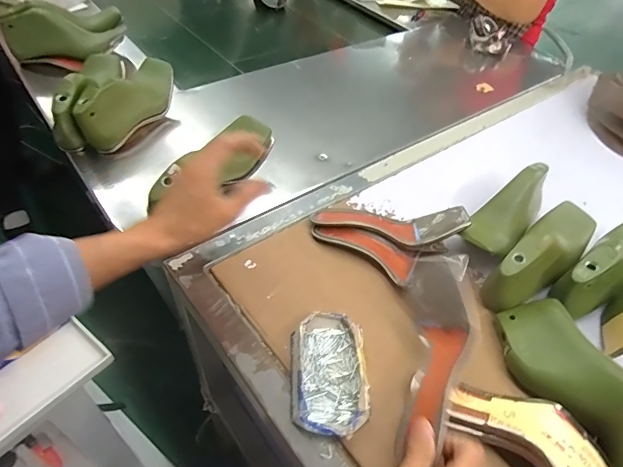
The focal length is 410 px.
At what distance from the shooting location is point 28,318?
14.28 inches

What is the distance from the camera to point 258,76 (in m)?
0.925

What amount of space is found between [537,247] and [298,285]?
30.4 cm

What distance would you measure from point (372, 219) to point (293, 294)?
175mm

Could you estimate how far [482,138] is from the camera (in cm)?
80.6

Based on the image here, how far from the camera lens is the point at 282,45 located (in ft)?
4.506

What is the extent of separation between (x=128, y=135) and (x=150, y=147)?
2.06 inches

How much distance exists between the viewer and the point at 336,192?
0.675m

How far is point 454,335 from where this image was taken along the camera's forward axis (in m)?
0.438

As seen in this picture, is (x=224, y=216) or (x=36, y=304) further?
(x=224, y=216)

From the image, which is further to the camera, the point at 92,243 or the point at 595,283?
the point at 595,283

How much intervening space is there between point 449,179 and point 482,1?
30.33 inches

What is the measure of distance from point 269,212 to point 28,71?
63.7 centimetres

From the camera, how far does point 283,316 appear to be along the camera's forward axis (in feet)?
1.660

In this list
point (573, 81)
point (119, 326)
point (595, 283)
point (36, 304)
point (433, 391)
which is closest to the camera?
point (36, 304)

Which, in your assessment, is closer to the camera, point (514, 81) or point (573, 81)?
point (573, 81)

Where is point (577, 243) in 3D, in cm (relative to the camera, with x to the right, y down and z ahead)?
(38.6, 1.5, 58.2)

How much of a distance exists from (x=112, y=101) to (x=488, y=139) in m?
0.685

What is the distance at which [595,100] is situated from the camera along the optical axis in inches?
33.83

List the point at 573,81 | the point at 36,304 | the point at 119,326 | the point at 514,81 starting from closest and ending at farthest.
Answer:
the point at 36,304 < the point at 119,326 < the point at 573,81 < the point at 514,81

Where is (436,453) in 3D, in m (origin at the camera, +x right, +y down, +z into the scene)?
(0.109, 0.192, 0.356)

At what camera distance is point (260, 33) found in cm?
134.2

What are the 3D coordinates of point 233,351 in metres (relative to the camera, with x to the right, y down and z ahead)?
(-0.088, 0.134, 0.476)
